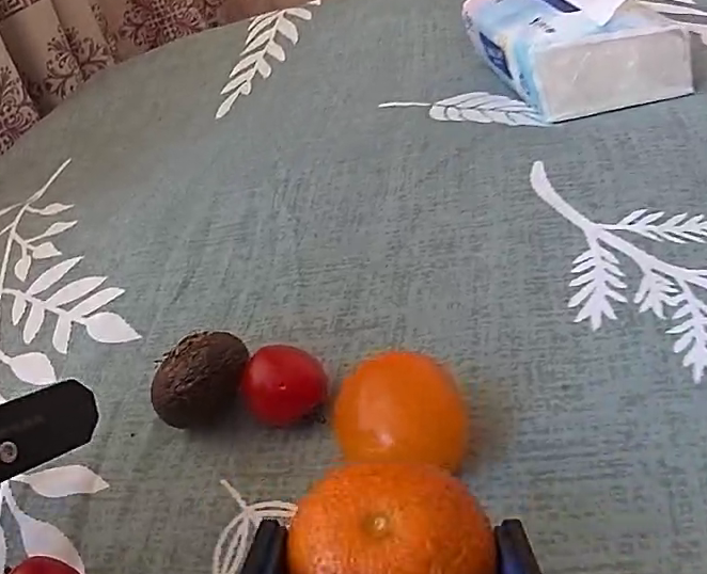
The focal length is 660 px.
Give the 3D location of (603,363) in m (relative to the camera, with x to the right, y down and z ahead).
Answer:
(0.080, 0.023, 0.198)

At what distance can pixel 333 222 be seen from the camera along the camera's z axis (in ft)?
0.99

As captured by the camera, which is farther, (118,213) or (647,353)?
(118,213)

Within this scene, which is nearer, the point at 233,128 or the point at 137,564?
the point at 137,564

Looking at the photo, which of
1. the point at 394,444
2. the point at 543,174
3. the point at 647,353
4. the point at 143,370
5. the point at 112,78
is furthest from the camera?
the point at 112,78

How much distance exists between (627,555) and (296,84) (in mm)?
391

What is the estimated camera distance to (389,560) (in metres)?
0.10

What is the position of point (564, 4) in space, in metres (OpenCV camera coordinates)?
(0.112, -0.158, 0.325)

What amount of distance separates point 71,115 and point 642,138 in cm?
49.2

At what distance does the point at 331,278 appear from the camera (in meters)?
0.27

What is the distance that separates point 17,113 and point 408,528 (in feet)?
2.21

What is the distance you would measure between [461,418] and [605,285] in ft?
0.29

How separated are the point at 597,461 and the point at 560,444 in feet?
0.04

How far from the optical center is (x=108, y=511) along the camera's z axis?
205 millimetres

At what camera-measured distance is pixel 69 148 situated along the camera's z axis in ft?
1.65

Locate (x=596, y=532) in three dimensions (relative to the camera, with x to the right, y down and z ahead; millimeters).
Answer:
(63, 63, 154)

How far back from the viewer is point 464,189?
0.29 metres

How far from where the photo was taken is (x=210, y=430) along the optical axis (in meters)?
0.22

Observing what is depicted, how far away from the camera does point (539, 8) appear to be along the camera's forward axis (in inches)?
13.13

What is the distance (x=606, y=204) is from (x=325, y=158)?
0.15 meters

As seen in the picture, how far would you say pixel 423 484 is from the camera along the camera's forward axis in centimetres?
10.9

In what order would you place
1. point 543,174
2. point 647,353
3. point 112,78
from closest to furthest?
point 647,353, point 543,174, point 112,78

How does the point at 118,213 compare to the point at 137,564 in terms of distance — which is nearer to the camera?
the point at 137,564
